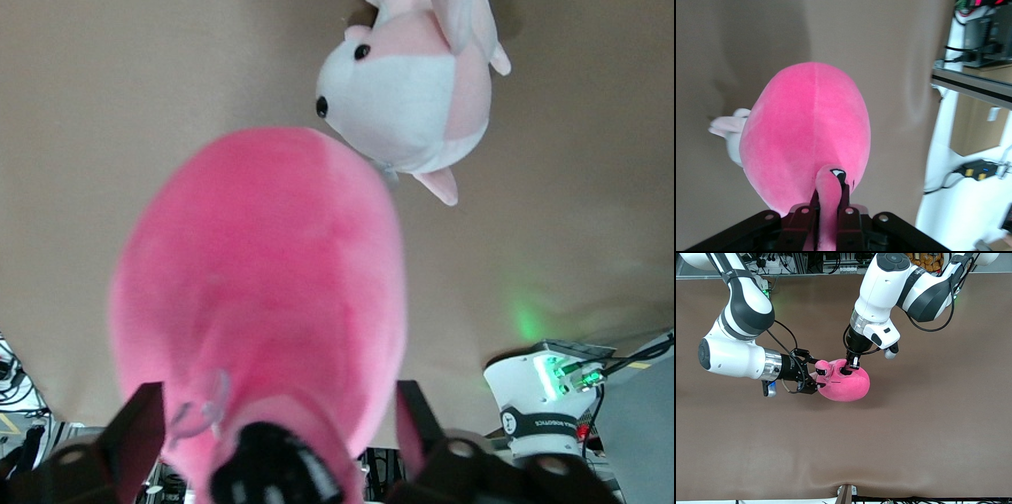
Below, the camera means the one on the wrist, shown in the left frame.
**What lateral correction lines the TCP up with the pale pink-and-white puppy plush seen at column 416, row 81 in centimetres? A rough figure will do.**
right: 7 centimetres

**Where do I need to move, side to side and up and down, to be pointing at the toy seen at column 267, row 299 in centimetres? A rough figure will do.**
left: 1 centimetre, up: 3 centimetres

**How far is it, along the gripper's heading, from the fingertips to the pale pink-and-white puppy plush seen at column 416, row 81 in centimetres? A rough figure will do.**
10 centimetres

**Moving forward 0.9 centimetres along where it's aimed, does the hand stay short of the toy seen at column 267, row 299? Write 1 for yes and 0 for no.**
1

